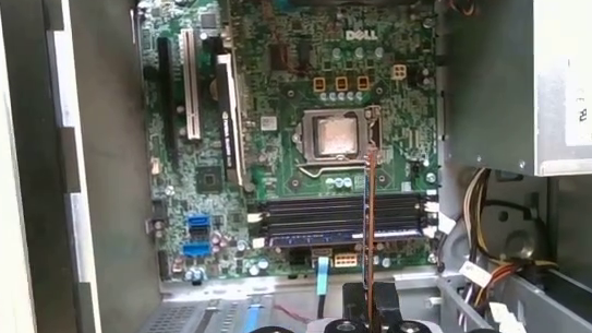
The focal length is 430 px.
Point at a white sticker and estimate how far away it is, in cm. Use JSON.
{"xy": [470, 270], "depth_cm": 36.5}
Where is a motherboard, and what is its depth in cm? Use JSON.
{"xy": [272, 97], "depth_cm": 36.2}
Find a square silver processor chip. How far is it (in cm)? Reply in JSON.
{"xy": [337, 132], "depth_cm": 36.3}
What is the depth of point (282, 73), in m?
0.36
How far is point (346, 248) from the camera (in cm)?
37.1
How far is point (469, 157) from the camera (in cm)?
32.9
